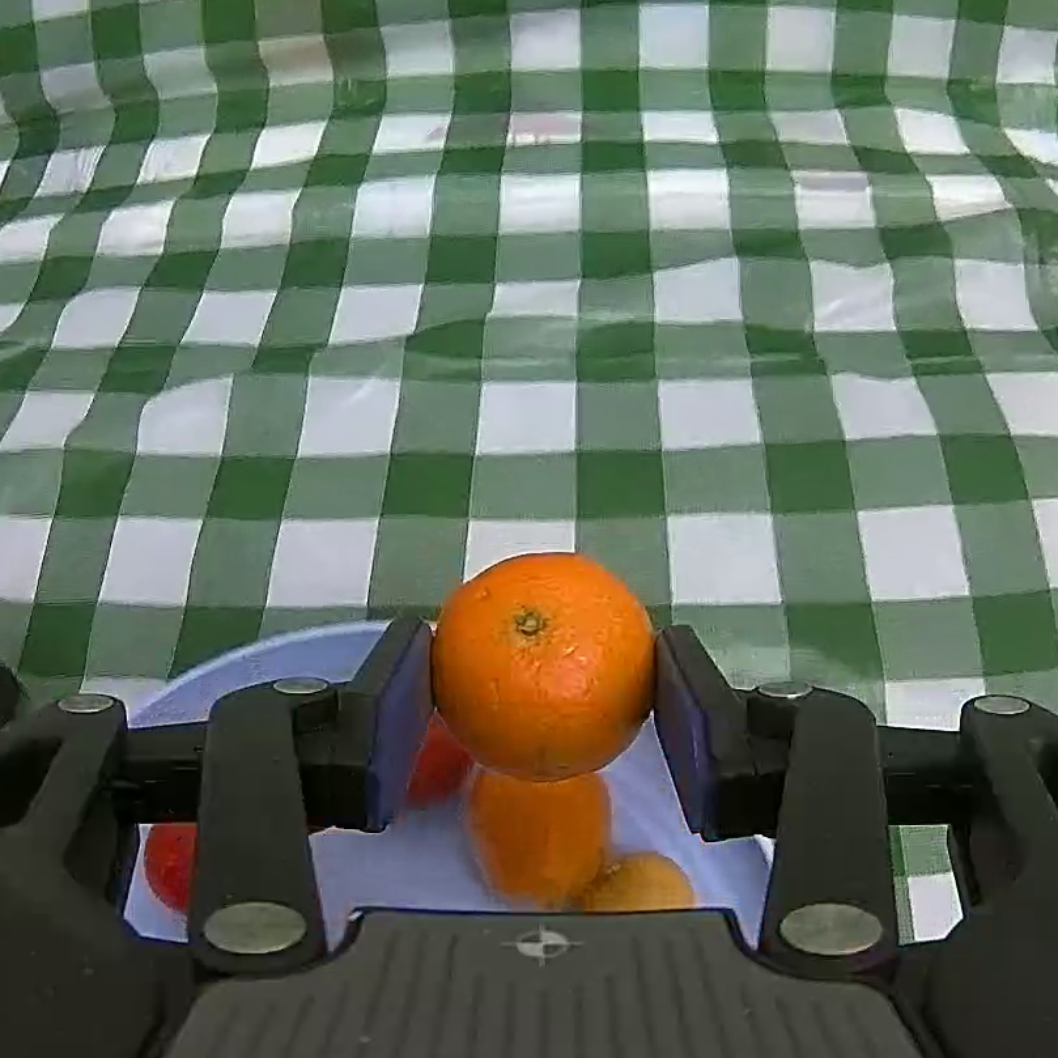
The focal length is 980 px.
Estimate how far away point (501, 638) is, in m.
0.14
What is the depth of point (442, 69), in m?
0.46
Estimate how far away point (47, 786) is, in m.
0.07
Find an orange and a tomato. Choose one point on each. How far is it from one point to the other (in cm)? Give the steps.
Orange: at (542, 657), depth ≈ 13.5 cm
Tomato: at (164, 852), depth ≈ 21.1 cm
Gap across the image ≈ 11.9 cm
Depth gap = 21.1 - 13.5 = 7.6 cm
Total distance = sqrt(gap across the image^2 + depth gap^2) = sqrt(11.9^2 + 7.6^2) = 14.1 cm
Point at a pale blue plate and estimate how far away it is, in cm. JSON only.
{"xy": [419, 863], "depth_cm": 23.5}
